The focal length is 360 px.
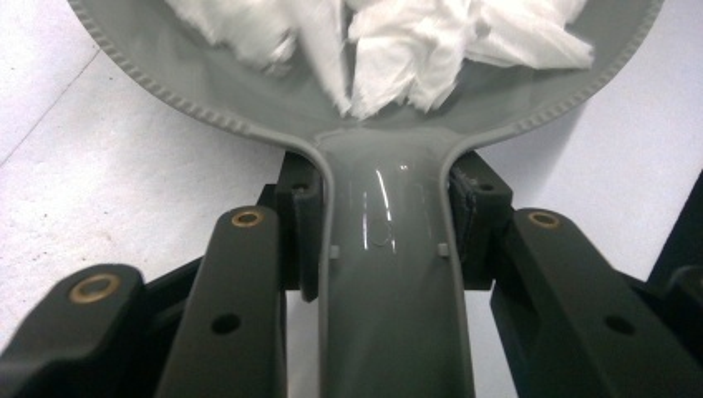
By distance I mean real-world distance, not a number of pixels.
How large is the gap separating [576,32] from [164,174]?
5.39 inches

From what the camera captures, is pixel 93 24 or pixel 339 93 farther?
pixel 339 93

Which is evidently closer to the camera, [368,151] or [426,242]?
[426,242]

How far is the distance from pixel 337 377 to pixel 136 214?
0.086 meters

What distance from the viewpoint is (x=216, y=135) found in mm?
119

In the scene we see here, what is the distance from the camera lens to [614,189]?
0.124m

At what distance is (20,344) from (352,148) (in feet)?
0.254

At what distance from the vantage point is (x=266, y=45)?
0.116 m

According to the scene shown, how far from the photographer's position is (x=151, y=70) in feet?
0.287

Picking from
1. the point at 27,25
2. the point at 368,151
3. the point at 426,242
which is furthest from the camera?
the point at 27,25

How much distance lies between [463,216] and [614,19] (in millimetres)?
79

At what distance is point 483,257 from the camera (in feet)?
0.260

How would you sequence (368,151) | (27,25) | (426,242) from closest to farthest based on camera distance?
1. (426,242)
2. (368,151)
3. (27,25)

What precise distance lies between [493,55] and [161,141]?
0.113m

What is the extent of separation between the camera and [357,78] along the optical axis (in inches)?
4.53

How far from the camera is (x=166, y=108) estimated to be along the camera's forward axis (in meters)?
0.119

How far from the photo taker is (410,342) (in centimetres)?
7.0

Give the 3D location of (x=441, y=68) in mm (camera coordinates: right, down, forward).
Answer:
(29, -42, 115)

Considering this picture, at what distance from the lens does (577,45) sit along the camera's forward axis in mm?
104

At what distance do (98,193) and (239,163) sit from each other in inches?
1.81

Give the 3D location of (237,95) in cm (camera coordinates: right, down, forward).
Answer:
(-3.4, -3.1, 10.7)

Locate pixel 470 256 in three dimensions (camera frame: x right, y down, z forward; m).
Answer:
(0.026, 0.012, 0.079)
